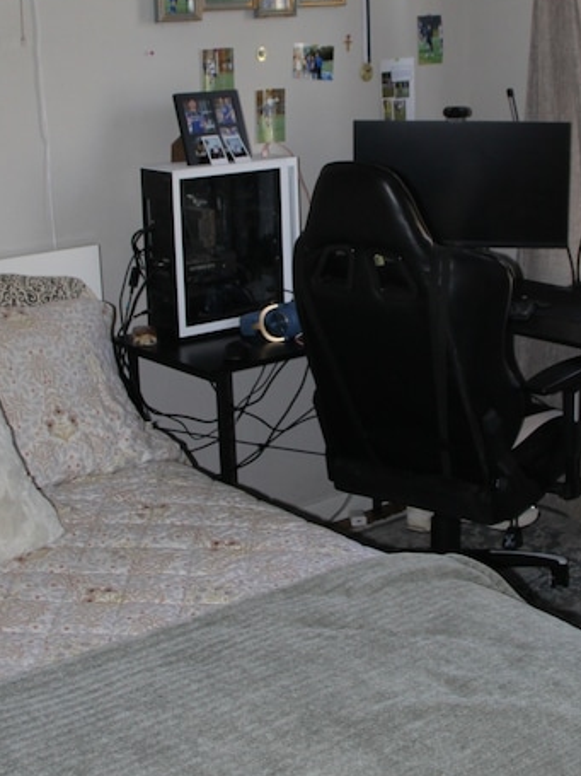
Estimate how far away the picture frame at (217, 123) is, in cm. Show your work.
Edges: (201, 91), (212, 164)
Physical span ≈ 20.9 cm
Apparent span = √((212 − 201)² + (164 − 91)²) = 74 px
Focal length ≈ 1300 px
Depth = focal length × physical span ÷ apparent span = 1300 × 20.9 ÷ 74 = 367.2 cm
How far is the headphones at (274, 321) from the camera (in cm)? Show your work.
Edges: (240, 322), (300, 322)
Physical span ≈ 15.9 cm
Apparent span = 300 − 240 = 60 px
Depth = focal length × physical span ÷ apparent span = 1300 × 15.9 ÷ 60 = 344.5 cm
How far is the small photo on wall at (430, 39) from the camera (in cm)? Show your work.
Edges: (430, 13), (430, 65)
Physical span ≈ 17.1 cm
Apparent span = 65 − 13 = 52 px
Depth = focal length × physical span ÷ apparent span = 1300 × 17.1 ÷ 52 = 427.5 cm
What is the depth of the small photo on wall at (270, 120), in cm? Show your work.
Edges: (269, 88), (270, 145)
Physical span ≈ 17.4 cm
Apparent span = √((270 − 269)² + (145 − 88)²) = 57 px
Depth = focal length × physical span ÷ apparent span = 1300 × 17.4 ÷ 57 = 396.8 cm
